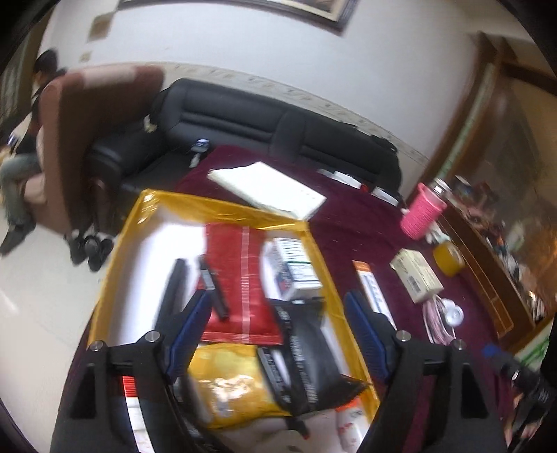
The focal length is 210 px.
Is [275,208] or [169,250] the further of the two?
[275,208]

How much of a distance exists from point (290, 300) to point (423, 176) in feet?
5.93

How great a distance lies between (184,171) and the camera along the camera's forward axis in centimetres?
103.0

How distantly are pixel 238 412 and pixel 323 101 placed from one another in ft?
5.58

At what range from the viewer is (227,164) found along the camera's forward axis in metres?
0.45

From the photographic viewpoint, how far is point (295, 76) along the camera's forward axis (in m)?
1.23

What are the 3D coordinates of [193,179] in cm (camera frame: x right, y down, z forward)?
(-15.3, -9.9, 35.8)

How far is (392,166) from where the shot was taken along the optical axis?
1430 millimetres

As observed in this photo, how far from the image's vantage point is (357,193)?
1.961 feet

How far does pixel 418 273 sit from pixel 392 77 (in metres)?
1.68

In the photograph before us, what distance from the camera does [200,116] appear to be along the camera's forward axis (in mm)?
1140

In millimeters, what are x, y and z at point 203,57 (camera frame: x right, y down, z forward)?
(-539, -1276, 1080)

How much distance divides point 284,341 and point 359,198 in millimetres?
512

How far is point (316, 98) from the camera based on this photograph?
4.379 feet

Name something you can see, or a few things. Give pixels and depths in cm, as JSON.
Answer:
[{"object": "long black tube", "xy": [172, 291], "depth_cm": 17.1}, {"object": "cream box", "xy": [416, 275], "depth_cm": 32.6}, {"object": "black packet", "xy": [310, 355], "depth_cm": 15.8}, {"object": "gold-rimmed box", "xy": [315, 251], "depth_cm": 26.8}, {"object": "red pouch", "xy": [240, 279], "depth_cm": 20.0}, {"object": "orange jar", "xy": [449, 258], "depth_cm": 45.1}]

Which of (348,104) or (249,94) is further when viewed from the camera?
(348,104)

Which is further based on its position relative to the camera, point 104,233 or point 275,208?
point 104,233

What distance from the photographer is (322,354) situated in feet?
0.52
